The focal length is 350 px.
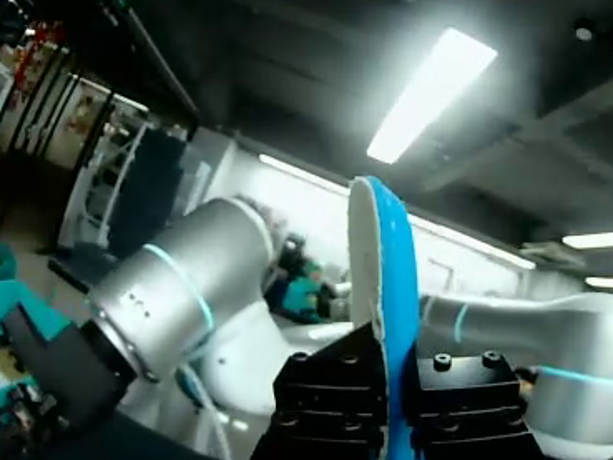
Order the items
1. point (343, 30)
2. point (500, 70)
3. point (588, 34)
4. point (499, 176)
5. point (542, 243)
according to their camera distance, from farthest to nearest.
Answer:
point (542, 243), point (499, 176), point (343, 30), point (500, 70), point (588, 34)

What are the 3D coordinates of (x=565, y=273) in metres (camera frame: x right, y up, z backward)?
(3.753, -0.740, -4.143)

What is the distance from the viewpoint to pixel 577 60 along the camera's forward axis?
151.7 cm

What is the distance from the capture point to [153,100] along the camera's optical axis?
4.29 metres

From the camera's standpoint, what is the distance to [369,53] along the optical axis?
96.41 inches

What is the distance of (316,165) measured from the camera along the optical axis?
4.20 metres

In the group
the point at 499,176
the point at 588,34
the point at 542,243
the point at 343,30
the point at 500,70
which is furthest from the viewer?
the point at 542,243

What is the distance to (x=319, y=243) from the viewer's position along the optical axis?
431.9 cm

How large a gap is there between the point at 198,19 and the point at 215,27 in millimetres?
219

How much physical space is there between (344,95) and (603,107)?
2.27 metres

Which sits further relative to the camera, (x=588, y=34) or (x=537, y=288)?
(x=537, y=288)

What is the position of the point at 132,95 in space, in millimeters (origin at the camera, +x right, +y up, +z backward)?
(-2461, 1680, -4088)

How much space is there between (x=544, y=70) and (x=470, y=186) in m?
2.15

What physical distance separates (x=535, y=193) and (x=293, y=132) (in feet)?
9.82

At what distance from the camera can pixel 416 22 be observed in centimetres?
198.4

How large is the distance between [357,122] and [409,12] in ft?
5.24

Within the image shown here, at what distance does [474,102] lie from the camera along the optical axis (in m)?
2.42

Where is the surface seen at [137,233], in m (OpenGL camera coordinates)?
(-0.946, -0.037, -1.783)

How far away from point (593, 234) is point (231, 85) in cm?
458.0

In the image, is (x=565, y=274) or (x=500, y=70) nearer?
(x=500, y=70)

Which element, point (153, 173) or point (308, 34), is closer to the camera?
point (153, 173)

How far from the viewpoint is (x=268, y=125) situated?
4.36m

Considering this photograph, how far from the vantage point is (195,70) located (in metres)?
3.81
